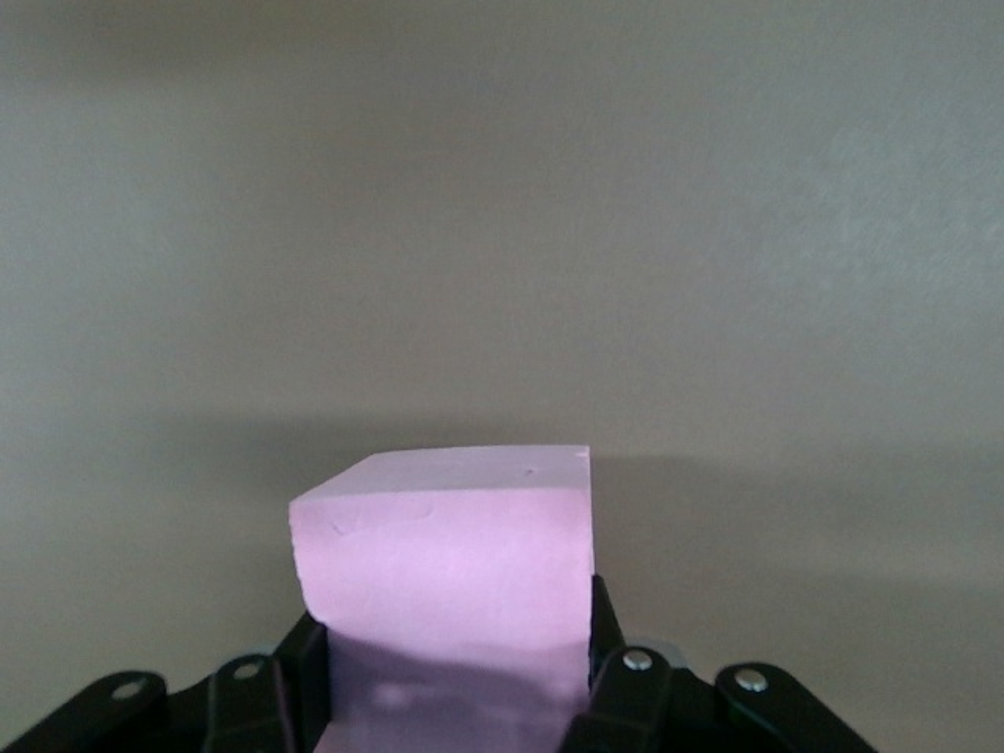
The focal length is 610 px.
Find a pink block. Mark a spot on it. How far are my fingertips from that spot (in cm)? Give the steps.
Where the fingertips would meet: pixel (465, 600), depth ≈ 16.4 cm
Pink block: pixel (444, 560), depth ≈ 12.0 cm
Forward = object depth − fingertip depth = 12.0 − 16.4 = -4.4 cm
Right of the fingertips ≈ -0.1 cm
Down from the fingertips ≈ -2.4 cm
Straight-line distance = √(forward² + right² + down²) = √((-4.4)² + (-0.1)² + (-2.4)²) = 5.0 cm
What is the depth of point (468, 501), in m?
0.119
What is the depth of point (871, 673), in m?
0.232
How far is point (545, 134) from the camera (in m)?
0.239
